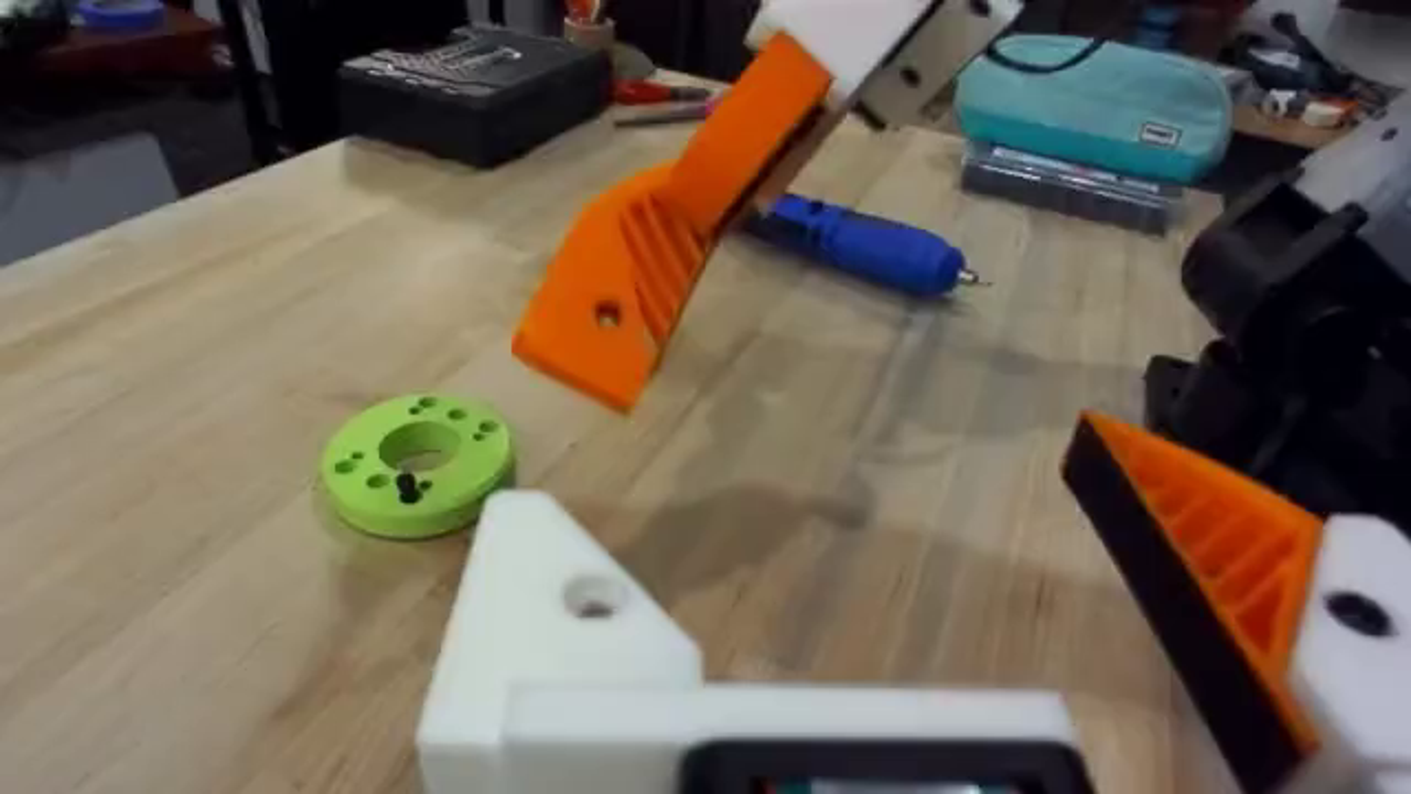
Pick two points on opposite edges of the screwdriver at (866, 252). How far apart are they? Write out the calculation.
True size ≈ 4.3 cm
Opposite edges: (859, 276), (877, 219)
Size in the image = √((877 - 859)² + (276 - 219)²) = 60 px
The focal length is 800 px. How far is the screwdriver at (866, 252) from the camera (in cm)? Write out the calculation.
Distance = focal length · true size / size in the image = 800 · 4.3 / 60 = 57.3 cm
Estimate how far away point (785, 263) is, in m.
0.620
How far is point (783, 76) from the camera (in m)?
0.217
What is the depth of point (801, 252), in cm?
62.2
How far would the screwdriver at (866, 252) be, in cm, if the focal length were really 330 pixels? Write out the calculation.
Distance = focal length · true size / size in the image = 330 · 4.3 / 60 = 23.6 cm
